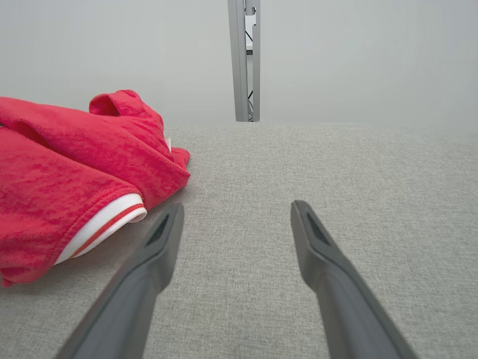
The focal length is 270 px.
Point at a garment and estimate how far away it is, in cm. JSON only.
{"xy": [34, 185], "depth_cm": 15.2}
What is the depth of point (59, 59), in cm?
68.7
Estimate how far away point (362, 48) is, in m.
0.593
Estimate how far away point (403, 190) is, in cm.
25.1
